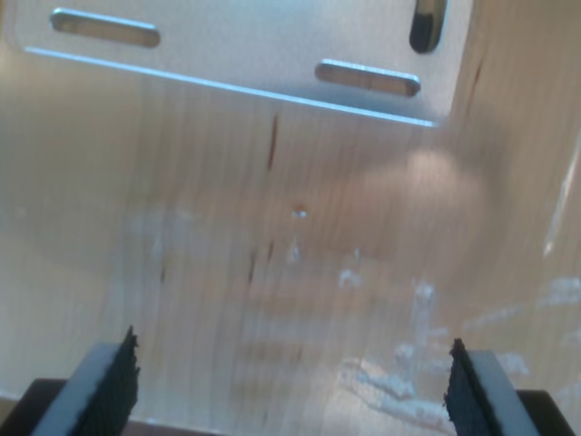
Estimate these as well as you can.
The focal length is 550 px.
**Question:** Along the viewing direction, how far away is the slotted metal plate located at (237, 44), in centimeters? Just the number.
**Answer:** 15.9

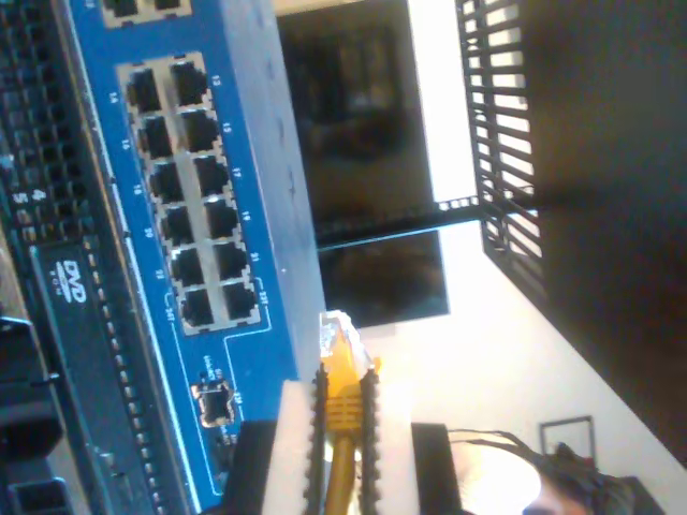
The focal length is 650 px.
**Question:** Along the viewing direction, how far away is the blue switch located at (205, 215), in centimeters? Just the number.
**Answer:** 20.8

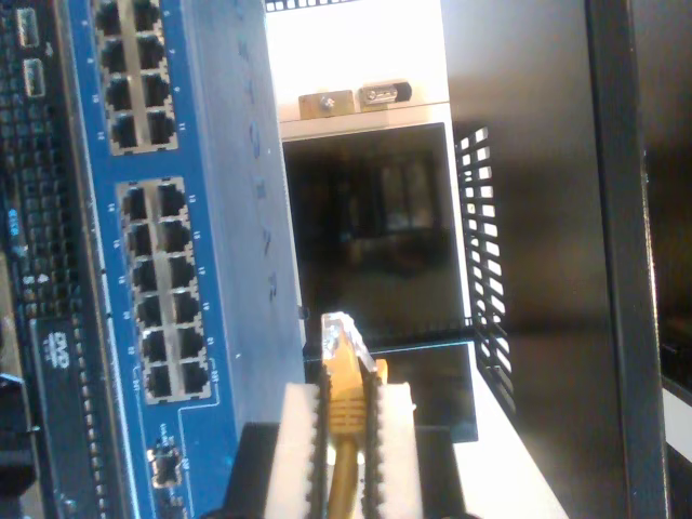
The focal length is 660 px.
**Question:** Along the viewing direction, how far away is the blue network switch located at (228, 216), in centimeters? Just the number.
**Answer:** 28.5

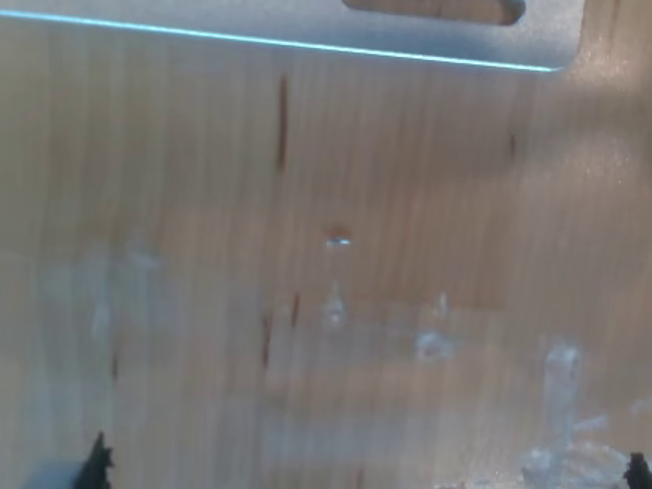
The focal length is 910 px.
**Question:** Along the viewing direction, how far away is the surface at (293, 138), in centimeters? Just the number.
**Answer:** 16.1

